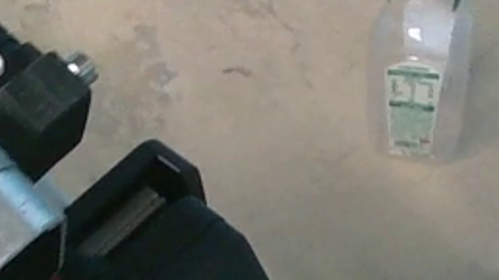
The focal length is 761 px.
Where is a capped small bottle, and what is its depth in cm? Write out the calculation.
Location: (423, 35)
Edge pixels: (375, 27), (470, 33)
Size in pixels = sqrt((470 - 375)**2 + (33 - 27)**2) = 95 px
Real size ~ 5.2 cm
Distance = focal length * real size / size in pixels = 761 * 5.2 / 95 = 41.7 cm
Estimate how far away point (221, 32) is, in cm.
59.4
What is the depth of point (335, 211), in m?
0.48
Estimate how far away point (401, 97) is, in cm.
44.6
